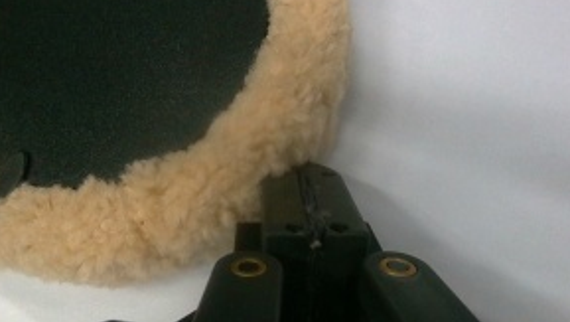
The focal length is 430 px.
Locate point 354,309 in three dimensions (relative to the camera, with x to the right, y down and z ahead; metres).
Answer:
(0.012, 0.026, 0.077)

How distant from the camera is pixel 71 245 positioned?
0.089 meters

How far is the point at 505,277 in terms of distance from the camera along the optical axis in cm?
10.6

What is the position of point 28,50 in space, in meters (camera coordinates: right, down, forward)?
(-0.061, -0.026, 0.098)

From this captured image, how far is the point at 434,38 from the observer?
13.4 cm

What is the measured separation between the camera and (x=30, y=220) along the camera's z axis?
9.2 centimetres

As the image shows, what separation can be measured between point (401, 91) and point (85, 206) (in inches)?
3.58

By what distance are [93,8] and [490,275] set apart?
115 mm

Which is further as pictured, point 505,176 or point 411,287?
point 505,176

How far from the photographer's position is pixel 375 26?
138mm

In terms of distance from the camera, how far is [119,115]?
0.292 ft

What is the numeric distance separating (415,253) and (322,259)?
45 millimetres

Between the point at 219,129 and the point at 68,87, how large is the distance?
3.7cm

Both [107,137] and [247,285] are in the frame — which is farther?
[107,137]

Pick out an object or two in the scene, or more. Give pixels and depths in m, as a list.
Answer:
- fleece [162,214]: 0.092 m

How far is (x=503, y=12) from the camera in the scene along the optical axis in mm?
135

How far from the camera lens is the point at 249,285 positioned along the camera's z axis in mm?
63

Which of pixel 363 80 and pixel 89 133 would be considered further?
pixel 363 80
